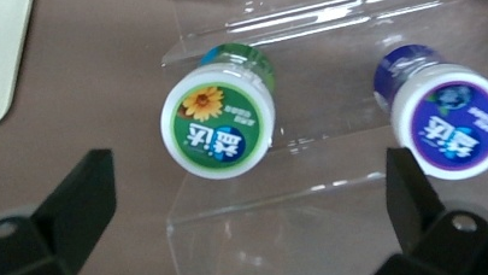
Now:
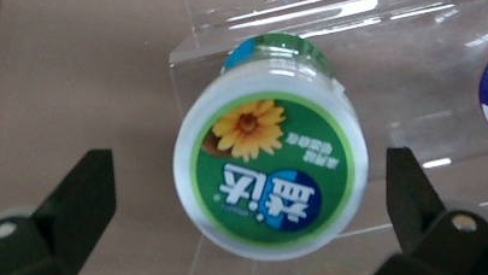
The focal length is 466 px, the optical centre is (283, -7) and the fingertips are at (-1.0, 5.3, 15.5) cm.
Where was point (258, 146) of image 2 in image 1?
[208, 113]
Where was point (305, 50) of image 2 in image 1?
[251, 55]
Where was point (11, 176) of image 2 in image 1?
[46, 147]
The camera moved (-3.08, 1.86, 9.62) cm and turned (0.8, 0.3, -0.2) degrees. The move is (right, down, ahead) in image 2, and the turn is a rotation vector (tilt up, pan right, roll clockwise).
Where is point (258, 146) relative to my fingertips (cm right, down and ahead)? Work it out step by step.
Same point in image 1: (208, 113)
Lens distortion: small
With the camera's turn undone = (208, 113) rotated by (-0.8, -0.3, 0.2) degrees = (205, 120)
Parallax in x = 205 - 258 = -53 px
Pixels from centre = 205 - 283 = -78 px
Depth = (focal length * move right - pixels from centre * move ahead) / parallax = (466 * (-3.08) - (-78) * 9.62) / (-53) = (-1435.28 - (-750.36)) / (-53) = -684.92 / (-53) = 12.9 cm
Right of the camera = (x - centre x) * depth / focal length = (258 - 283) * 12.9 / 466 = -0.7 cm
Down from the camera = (y - centre y) * depth / focal length = (146 - (-7)) * 12.9 / 466 = 4.2 cm
From the fingertips = (right, down, depth) - fingertips = (-0.7, 4.2, 12.9) - (-1.0, 5.3, 15.5) = (0.3, -1.1, -2.6) cm
Would the fingertips close on that exact spot? maybe
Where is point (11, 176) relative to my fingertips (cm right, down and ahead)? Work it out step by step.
Same point in image 1: (46, 147)
Lens distortion: small
With the camera's turn undone = (46, 147) rotated by (-0.8, -0.3, 0.2) degrees = (41, 154)
Parallax in x = 41 - 11 = 30 px
Pixels from centre = 41 - 283 = -242 px
Depth = (focal length * move right - pixels from centre * move ahead) / parallax = (466 * (-3.08) - (-242) * 9.62) / 30 = (-1435.28 - (-2328.04)) / 30 = 892.76 / 30 = 29.8 cm
Right of the camera ≈ -17.7 cm
Down from the camera ≈ 11.8 cm
From the fingertips = (right, down, depth) - fingertips = (-17.7, 11.8, 29.8) - (-1.0, 5.3, 15.5) = (-16.7, 6.5, 14.3) cm
Would the fingertips close on that exact spot? no
